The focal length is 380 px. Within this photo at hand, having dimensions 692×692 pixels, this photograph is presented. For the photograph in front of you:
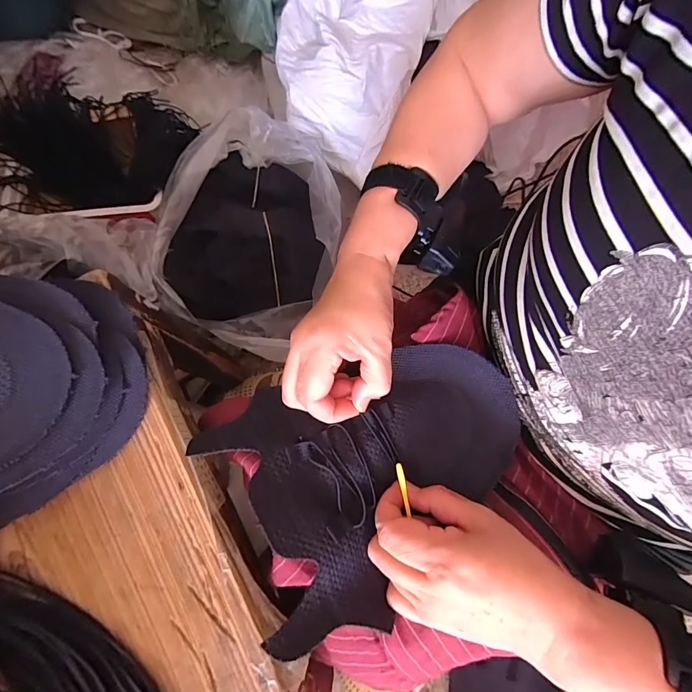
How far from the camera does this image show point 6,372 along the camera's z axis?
26.7 centimetres

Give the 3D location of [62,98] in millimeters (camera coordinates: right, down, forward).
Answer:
(-555, -484, 736)

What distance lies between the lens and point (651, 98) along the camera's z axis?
0.18 m

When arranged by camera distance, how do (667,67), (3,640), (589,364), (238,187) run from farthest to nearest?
1. (238,187)
2. (3,640)
3. (589,364)
4. (667,67)

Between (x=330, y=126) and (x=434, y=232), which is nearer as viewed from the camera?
(x=434, y=232)

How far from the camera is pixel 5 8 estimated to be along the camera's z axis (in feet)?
2.73

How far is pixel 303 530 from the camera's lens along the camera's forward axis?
26.3 centimetres

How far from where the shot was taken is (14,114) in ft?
2.38

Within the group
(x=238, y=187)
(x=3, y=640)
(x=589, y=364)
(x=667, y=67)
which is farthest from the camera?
(x=238, y=187)

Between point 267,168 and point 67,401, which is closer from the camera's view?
point 67,401

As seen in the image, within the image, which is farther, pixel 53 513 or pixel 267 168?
pixel 267 168

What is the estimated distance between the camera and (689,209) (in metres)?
0.17

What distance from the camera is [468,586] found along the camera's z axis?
8.91 inches

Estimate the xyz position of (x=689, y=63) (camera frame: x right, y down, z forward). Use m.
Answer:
(0.149, -0.122, 0.163)

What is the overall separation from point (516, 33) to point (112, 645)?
519 mm

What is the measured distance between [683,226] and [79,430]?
0.38m

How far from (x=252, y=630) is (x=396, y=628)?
104 mm

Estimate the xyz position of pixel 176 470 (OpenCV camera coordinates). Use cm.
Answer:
(-13.6, 10.0, 30.2)

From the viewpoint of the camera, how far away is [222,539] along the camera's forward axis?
294mm

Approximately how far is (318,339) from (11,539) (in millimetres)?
285

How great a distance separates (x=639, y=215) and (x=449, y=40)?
241mm

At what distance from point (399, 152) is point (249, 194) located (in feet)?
1.46

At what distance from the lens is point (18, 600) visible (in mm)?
274
